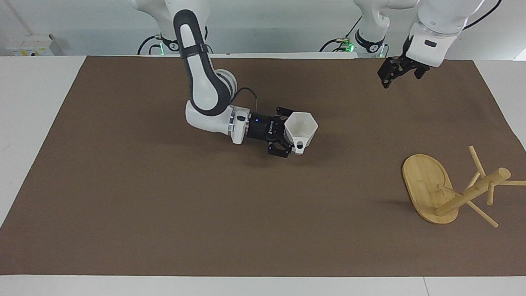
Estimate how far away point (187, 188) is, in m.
0.916
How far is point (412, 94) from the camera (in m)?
1.132
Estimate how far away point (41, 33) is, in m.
1.844
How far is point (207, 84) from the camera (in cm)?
72.7
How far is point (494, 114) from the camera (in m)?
1.097
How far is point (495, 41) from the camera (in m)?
2.045
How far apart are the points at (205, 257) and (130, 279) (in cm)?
19.0
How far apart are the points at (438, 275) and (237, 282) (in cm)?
51.8
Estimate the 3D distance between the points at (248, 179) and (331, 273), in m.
0.343
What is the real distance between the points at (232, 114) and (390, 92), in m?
0.632
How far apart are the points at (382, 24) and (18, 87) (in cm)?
140.1
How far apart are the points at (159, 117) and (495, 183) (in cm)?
96.6
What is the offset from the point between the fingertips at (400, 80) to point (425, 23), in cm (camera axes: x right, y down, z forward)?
-3.9, -8.3, -20.2
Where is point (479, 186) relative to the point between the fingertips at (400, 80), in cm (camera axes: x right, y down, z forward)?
15.6, 25.1, -6.3
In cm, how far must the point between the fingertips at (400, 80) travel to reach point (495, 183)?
30.4
